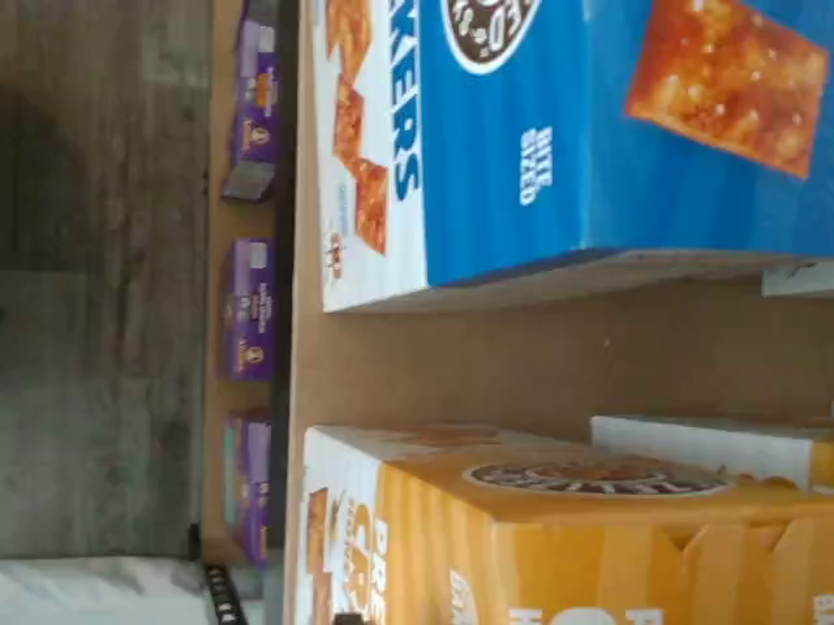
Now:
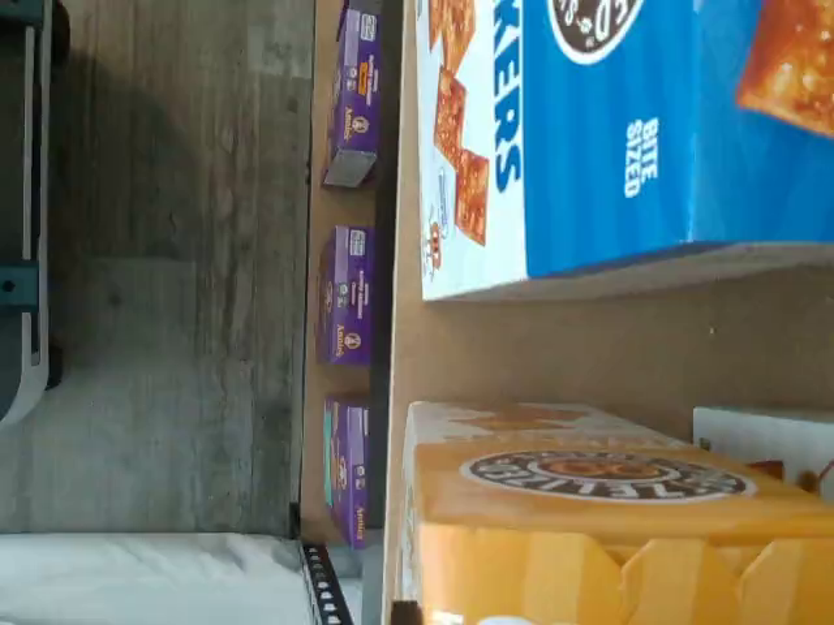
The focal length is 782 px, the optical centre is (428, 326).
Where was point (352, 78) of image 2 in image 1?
[250, 89]
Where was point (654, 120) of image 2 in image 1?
[548, 129]
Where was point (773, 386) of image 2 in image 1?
[665, 391]
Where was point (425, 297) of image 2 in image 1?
[326, 309]
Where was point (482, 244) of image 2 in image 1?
[383, 253]
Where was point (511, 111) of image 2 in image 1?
[409, 120]
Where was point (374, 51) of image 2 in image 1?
[273, 62]
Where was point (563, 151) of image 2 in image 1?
[461, 160]
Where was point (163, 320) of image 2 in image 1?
[49, 337]
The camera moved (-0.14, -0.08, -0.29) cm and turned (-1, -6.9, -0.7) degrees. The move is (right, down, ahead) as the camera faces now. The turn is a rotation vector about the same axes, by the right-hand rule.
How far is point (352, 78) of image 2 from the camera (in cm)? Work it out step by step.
Same point in image 1: (250, 89)
Lens distortion: small
Corrected for the turn = (250, 89) rotated by (1, 6.9, 0.7) degrees = (349, 77)
Shift in x = 349 - 352 = -3 px, too small to triangulate
Estimated depth: about 78.3 cm
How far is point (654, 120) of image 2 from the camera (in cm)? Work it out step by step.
Same point in image 1: (548, 129)
Lens distortion: small
Corrected for the turn = (548, 129) rotated by (1, 6.9, 0.7) degrees = (650, 111)
Shift in y = 111 - 120 = -9 px, too small to triangulate
Estimated depth: about 13.8 cm
